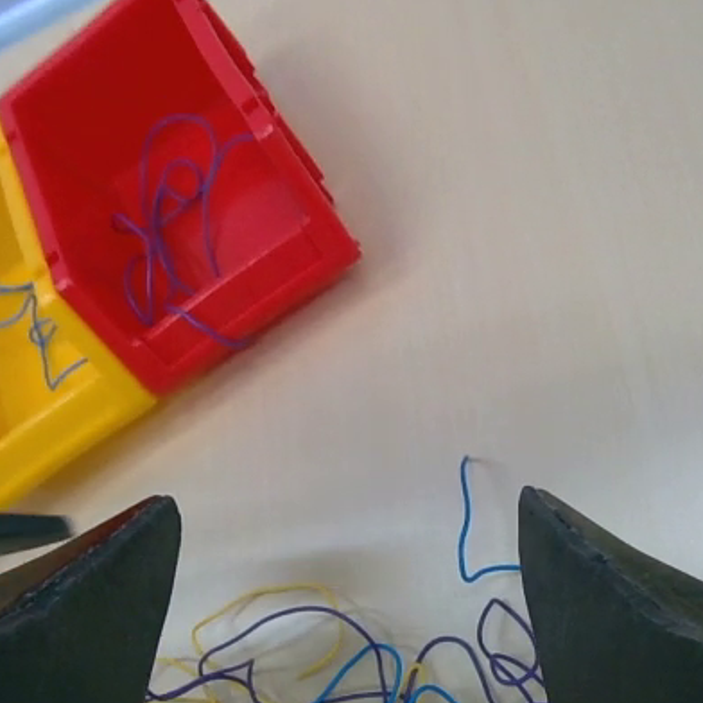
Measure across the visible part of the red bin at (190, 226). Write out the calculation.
Physical size: about 12.3 cm
Edges: (45, 257), (275, 110)
Size in pixels = sqrt((275 - 45)^2 + (257 - 110)^2) = 273 px
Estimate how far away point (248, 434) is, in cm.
34.7
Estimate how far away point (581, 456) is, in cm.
28.3
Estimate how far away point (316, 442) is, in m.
0.332
